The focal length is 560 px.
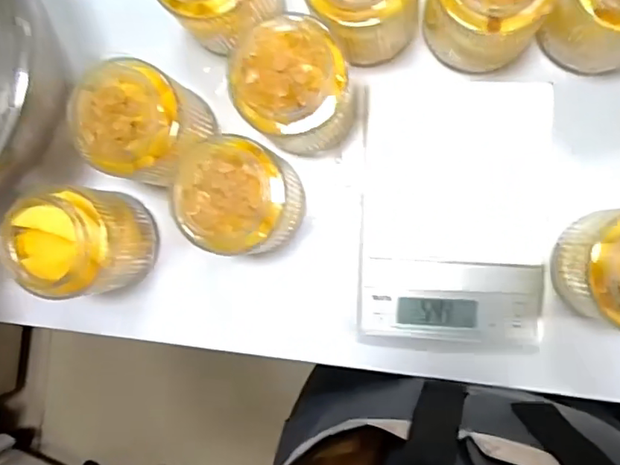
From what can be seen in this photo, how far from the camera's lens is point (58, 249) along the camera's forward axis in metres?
0.448

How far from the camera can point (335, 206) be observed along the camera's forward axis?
484mm

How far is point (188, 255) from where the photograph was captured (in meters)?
0.511

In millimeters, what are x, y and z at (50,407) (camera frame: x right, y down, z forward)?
(-679, 457, 1460)

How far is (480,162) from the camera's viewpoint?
1.541 ft

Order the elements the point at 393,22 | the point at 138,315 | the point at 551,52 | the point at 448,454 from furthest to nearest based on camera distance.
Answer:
the point at 138,315, the point at 551,52, the point at 393,22, the point at 448,454

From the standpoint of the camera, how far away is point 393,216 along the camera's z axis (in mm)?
476

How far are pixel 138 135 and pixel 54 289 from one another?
0.133m

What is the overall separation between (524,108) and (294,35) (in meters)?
0.199

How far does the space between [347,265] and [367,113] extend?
12.8cm

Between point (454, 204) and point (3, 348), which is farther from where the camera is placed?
point (3, 348)

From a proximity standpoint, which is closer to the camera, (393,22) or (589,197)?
(393,22)

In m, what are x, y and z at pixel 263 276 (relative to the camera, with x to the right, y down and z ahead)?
(-0.042, 0.040, 0.504)

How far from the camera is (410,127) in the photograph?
466 millimetres

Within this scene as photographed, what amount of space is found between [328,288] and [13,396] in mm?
1250

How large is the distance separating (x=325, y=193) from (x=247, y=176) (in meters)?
0.114

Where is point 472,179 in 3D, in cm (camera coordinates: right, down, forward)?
(13.7, -4.4, 47.2)

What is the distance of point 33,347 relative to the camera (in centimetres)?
143.6

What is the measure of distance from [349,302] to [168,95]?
0.219 meters

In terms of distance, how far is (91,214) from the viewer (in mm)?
425

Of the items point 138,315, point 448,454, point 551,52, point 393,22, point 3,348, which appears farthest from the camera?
point 3,348

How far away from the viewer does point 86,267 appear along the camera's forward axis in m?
0.415

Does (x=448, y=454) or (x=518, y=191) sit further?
(x=518, y=191)
